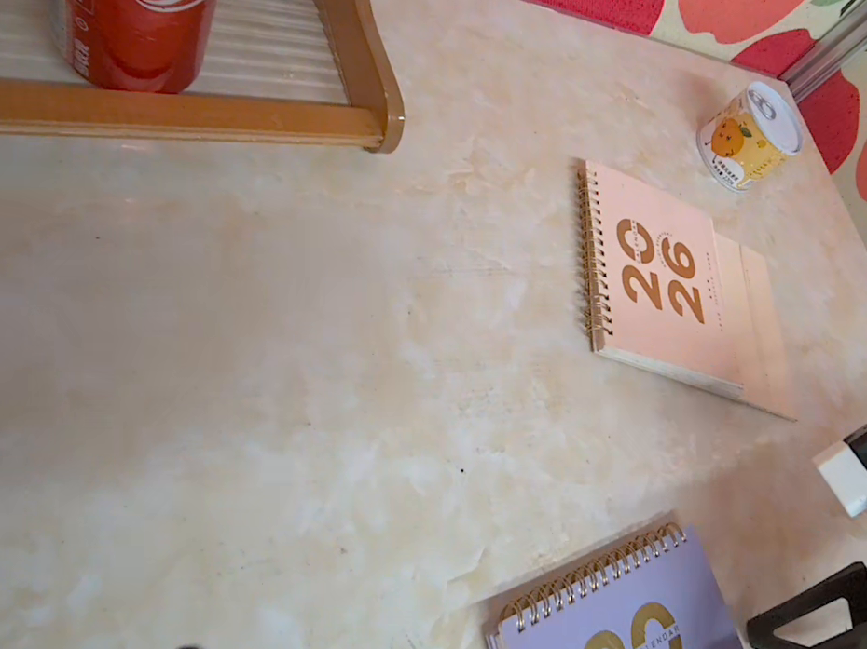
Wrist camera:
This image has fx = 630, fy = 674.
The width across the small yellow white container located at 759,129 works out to 10 centimetres.
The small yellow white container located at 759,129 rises 6 centimetres from the table.
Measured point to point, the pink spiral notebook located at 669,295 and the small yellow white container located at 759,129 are 20 centimetres apart.
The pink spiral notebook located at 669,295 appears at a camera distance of 47 centimetres.
